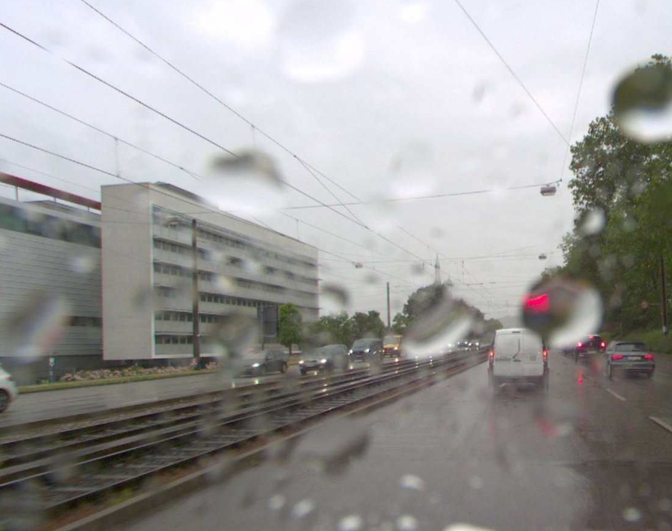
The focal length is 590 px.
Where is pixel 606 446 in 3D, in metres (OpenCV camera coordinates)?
(3.65, 2.40, 7.15)

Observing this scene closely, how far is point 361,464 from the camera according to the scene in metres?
7.12

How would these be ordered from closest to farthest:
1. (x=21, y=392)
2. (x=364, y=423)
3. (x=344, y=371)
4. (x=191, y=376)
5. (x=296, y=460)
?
(x=296, y=460) < (x=364, y=423) < (x=21, y=392) < (x=344, y=371) < (x=191, y=376)

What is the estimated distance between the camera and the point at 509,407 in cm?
1205

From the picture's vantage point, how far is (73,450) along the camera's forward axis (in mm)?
11428

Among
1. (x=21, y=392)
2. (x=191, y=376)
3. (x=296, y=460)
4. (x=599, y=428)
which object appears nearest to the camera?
(x=296, y=460)

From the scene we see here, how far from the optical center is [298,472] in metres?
6.77

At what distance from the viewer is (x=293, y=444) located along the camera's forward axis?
856 centimetres

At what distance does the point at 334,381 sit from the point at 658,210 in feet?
55.2

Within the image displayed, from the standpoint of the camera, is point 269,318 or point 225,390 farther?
point 269,318

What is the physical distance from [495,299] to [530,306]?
0.99m

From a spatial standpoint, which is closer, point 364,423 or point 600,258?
point 364,423

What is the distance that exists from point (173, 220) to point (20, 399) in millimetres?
11128

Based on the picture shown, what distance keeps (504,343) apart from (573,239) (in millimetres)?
45936

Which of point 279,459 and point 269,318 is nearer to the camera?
point 279,459

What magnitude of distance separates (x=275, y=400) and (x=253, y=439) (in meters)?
7.74

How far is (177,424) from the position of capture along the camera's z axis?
14102 mm

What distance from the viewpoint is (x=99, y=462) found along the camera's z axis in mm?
9810

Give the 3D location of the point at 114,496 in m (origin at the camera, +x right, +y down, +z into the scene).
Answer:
(-2.41, 2.65, 7.37)

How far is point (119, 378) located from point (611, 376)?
120 feet

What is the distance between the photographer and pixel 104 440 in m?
12.2

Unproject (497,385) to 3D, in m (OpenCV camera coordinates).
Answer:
(4.51, 3.28, 15.59)

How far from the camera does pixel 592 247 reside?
5459cm
